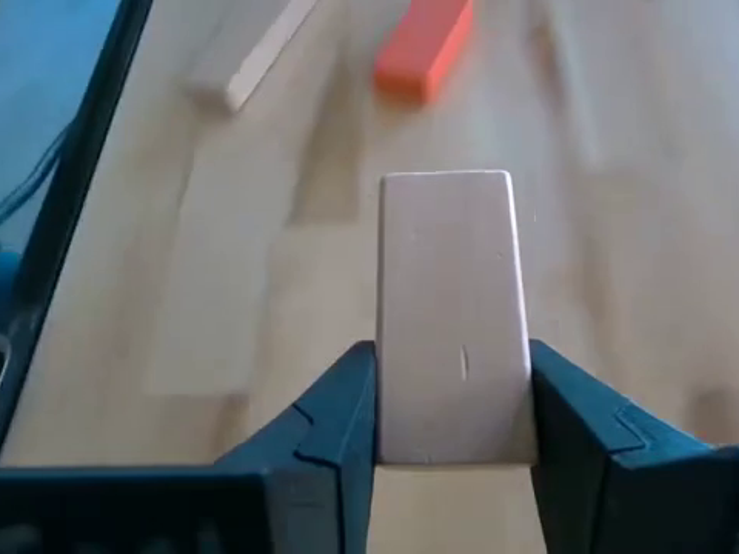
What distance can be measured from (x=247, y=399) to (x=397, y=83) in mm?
150

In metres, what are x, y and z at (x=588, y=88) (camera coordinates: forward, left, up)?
(0.216, -0.098, 0.084)

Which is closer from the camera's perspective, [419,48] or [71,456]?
[71,456]

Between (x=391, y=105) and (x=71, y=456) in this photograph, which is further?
(x=391, y=105)

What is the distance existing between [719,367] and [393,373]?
0.413 feet

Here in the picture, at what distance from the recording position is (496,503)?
0.149m

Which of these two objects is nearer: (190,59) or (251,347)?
(251,347)

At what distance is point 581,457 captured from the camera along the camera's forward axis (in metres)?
0.068

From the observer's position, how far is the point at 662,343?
16.1 cm

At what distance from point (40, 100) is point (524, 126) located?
0.259 meters

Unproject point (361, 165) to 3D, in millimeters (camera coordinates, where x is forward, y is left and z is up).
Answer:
(220, 3, 49)

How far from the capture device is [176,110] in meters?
0.258

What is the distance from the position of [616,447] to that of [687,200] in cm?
15.9

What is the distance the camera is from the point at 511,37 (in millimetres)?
239

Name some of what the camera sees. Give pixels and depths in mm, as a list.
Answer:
- plain wood bar (451, 316): 95 mm

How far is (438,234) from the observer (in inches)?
4.04

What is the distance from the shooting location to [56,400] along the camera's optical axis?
19.5 centimetres

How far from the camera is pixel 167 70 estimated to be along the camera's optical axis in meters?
0.274
